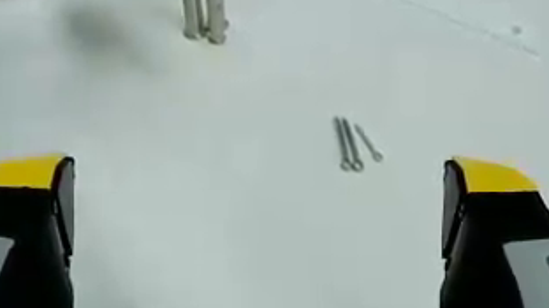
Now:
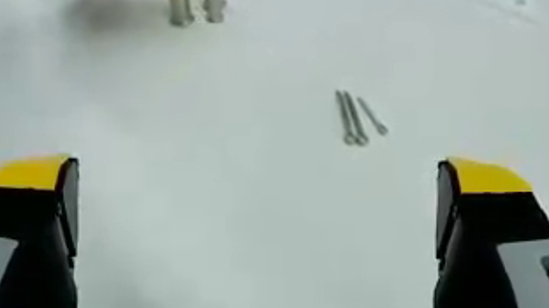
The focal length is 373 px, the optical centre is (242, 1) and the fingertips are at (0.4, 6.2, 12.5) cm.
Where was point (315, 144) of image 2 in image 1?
[312, 168]
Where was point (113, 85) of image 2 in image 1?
[113, 98]
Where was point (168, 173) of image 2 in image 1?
[166, 187]
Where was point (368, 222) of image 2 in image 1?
[362, 244]
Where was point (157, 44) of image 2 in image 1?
[158, 61]
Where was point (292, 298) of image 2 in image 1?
out of view
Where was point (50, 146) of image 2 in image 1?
[47, 147]
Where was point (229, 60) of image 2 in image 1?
[228, 81]
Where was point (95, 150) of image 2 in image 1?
[93, 159]
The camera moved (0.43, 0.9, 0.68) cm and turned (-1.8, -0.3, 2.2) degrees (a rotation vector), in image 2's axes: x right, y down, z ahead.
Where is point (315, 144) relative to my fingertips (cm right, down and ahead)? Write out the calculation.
In image 1: (312, 168)
Lens distortion: too large to triangulate
Depth by eye ~ 23.5 cm
Right of the camera ~ 4.9 cm
Down from the camera ~ 9.7 cm
From the fingertips = (right, down, depth) - fingertips = (4.9, 9.7, 23.5) - (0.4, 6.2, 12.5) = (4.5, 3.5, 11.0) cm
Between the fingers? no
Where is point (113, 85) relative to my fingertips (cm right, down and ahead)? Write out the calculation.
In image 1: (113, 98)
Lens distortion: small
Without the rotation = (113, 98) rotated by (1.8, 0.3, -2.2) degrees = (120, 90)
Disparity in x = 120 - 113 = 7 px, too small to triangulate
Depth by eye ~ 30.0 cm
Right of the camera ~ -11.1 cm
Down from the camera ~ 7.2 cm
From the fingertips = (right, down, depth) - fingertips = (-11.1, 7.2, 30.0) - (0.4, 6.2, 12.5) = (-11.5, 1.0, 17.5) cm
Between the fingers? no
